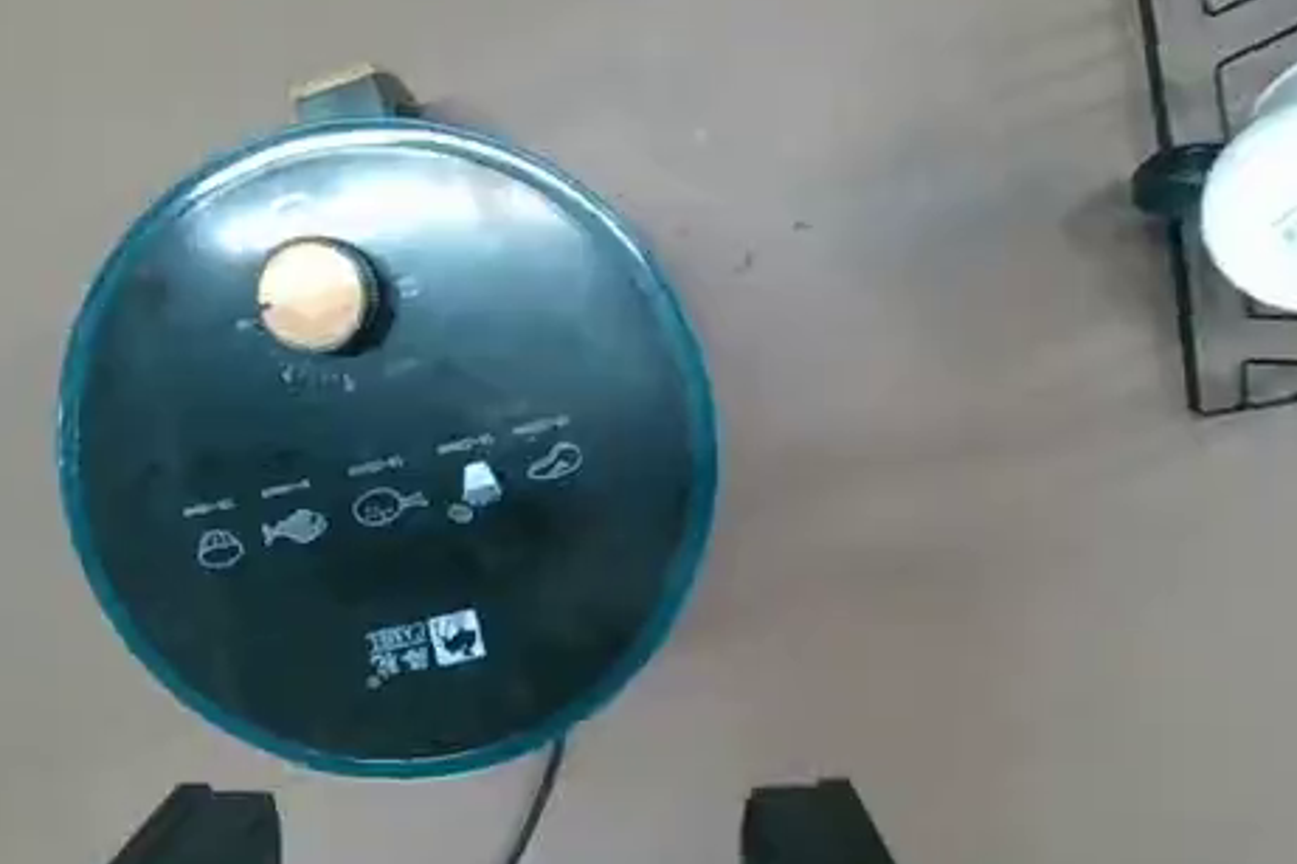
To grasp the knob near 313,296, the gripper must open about 1.3 inches.
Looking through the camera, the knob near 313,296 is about 12.4 inches away.
